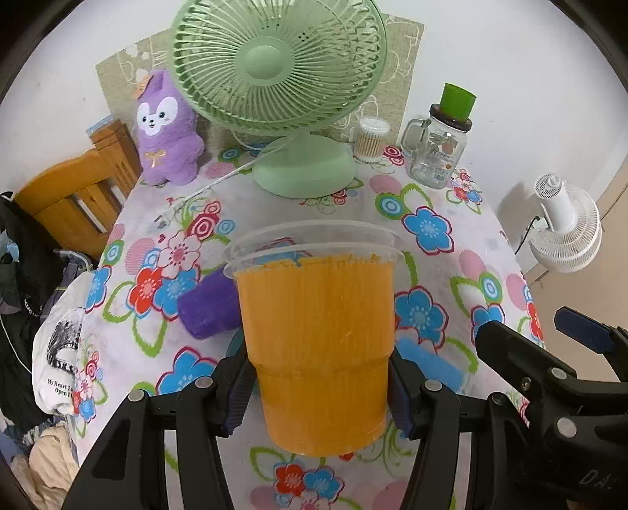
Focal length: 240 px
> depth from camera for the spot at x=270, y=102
18.7 centimetres
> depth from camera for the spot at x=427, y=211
34.9 centimetres
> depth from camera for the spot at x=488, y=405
6.1 centimetres
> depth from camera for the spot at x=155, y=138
28.2 centimetres
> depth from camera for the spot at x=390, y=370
8.9 centimetres
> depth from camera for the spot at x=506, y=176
50.3 centimetres
